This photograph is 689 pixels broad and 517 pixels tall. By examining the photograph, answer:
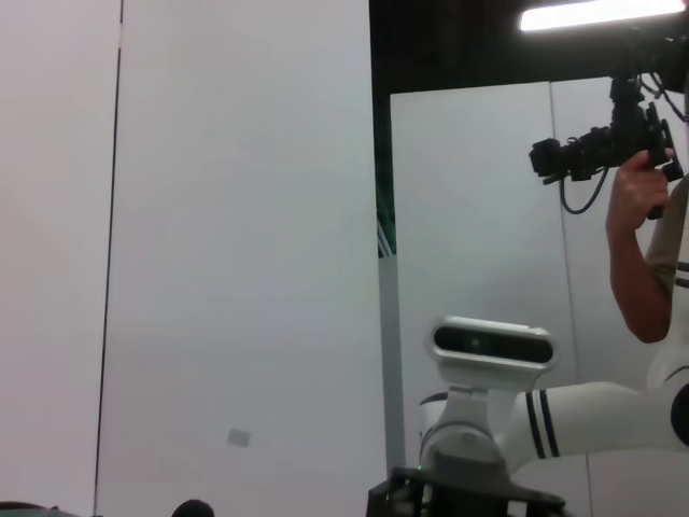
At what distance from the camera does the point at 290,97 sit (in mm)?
1025

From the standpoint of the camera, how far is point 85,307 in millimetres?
922

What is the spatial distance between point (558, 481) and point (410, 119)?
937 millimetres

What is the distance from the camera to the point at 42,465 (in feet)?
2.679

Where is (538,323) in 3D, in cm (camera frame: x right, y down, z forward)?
(47.1, 14.5, 154.0)

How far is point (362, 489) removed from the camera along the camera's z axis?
92.4 cm

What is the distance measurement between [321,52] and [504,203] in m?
0.749

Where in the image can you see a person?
[641,215]

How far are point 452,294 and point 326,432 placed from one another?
28.21 inches

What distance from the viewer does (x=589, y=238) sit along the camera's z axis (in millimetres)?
1584

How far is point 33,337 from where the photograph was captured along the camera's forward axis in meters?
0.801

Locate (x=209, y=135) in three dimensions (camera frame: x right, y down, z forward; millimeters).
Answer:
(-198, -196, 1016)

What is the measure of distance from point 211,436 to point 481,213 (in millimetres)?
934

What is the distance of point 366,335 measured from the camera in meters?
0.967

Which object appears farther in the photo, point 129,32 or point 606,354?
point 606,354

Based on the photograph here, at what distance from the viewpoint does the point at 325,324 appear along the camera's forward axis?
96.9 centimetres

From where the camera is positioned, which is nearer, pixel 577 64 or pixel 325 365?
pixel 325 365

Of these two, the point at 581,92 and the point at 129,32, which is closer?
the point at 129,32
